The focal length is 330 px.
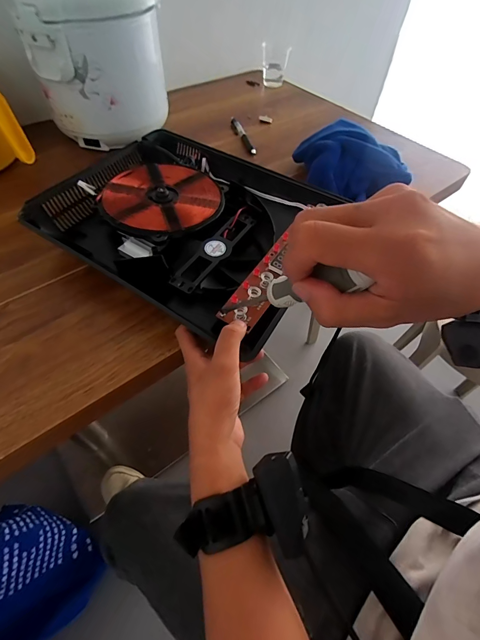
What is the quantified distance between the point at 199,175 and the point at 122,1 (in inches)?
10.39

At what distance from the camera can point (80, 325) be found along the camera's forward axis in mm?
368

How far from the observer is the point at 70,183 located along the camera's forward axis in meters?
0.436

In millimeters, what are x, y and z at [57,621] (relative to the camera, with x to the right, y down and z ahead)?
(-379, 625, 680)

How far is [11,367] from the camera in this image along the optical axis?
33.4cm

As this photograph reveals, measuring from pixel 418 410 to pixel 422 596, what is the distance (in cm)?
24.7

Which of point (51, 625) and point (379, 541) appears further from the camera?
point (51, 625)

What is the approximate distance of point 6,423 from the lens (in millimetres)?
300

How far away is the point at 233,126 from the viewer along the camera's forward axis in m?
0.667

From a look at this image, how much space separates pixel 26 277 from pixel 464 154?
1.281m

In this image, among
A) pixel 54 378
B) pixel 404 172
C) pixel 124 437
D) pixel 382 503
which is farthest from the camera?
pixel 124 437

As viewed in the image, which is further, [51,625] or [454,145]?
[454,145]

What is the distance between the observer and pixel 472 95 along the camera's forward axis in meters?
0.858

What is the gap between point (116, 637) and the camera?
0.776 m

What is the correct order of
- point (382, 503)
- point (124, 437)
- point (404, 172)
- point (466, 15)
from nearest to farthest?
point (382, 503), point (404, 172), point (466, 15), point (124, 437)

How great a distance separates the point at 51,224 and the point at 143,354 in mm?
233

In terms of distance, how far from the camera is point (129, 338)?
1.175ft

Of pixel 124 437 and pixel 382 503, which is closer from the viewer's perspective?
pixel 382 503

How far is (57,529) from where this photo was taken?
2.429 ft

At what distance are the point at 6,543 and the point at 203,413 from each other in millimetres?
661

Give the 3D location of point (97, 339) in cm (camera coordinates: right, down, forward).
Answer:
(-15.6, 2.1, 35.7)

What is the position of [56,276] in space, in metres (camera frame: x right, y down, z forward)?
(-0.227, -0.054, 0.405)

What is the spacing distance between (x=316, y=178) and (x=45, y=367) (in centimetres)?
45.9
